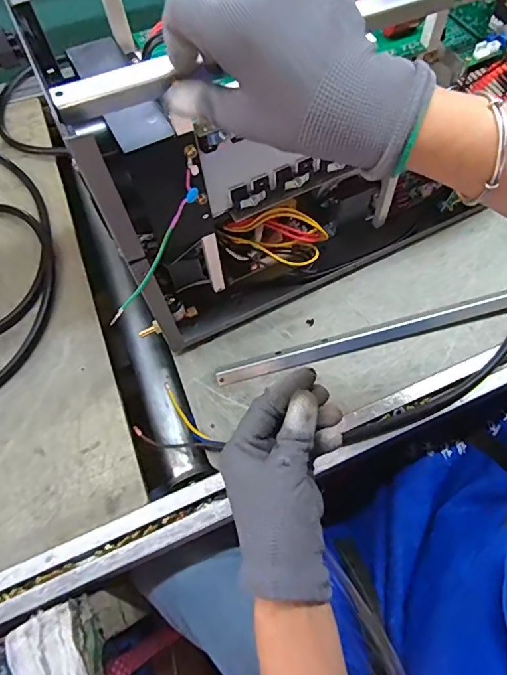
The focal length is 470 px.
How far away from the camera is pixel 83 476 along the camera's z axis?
48.6cm

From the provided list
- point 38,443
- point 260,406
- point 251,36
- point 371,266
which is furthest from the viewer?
point 371,266

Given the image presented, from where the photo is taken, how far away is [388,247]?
561 mm

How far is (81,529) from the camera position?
0.47 meters

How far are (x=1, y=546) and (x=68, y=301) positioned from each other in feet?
0.80

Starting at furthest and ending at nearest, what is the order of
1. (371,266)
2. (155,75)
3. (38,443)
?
(371,266) > (38,443) > (155,75)

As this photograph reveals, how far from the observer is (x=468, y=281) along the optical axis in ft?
1.76

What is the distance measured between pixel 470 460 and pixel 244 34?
525 millimetres

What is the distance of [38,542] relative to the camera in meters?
0.47

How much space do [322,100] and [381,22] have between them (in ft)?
0.59

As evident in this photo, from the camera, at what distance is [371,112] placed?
0.715ft

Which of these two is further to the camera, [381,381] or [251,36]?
[381,381]

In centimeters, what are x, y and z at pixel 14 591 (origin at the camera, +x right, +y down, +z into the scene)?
(-20.7, 22.0, 45.8)

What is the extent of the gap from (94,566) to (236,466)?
0.21m

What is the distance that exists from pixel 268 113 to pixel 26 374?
1.368 ft

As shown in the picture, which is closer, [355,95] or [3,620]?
[355,95]

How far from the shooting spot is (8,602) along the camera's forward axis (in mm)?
451

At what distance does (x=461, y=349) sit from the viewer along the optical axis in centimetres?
51.2

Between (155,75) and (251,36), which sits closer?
(251,36)

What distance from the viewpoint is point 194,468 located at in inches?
19.66

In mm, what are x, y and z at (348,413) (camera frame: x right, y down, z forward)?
(101, 78, 498)

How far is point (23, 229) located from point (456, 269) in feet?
1.75

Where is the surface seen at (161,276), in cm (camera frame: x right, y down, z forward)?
(-10.0, -6.9, 52.3)
